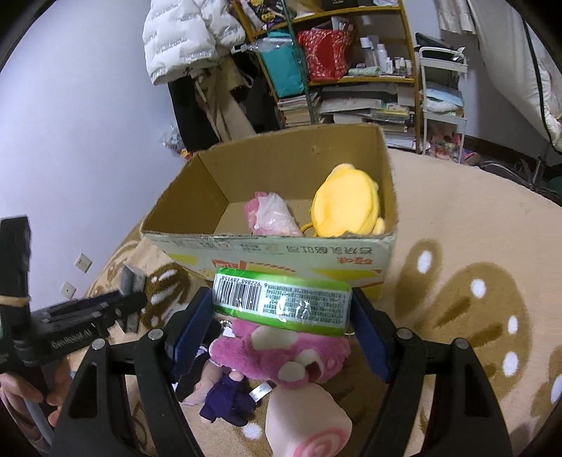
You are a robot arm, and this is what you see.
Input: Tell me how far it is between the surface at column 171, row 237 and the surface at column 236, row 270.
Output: 9.9 centimeters
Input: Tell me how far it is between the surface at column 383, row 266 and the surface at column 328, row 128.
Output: 15.4 centimeters
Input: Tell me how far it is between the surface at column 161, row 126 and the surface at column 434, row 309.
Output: 138.6 centimeters
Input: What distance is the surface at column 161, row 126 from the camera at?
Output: 101.6 centimeters
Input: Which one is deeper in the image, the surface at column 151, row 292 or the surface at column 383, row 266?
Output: the surface at column 151, row 292
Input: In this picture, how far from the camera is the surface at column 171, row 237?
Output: 18.0 centimeters
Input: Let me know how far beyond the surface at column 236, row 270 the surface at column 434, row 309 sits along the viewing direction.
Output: 4.6 centimeters
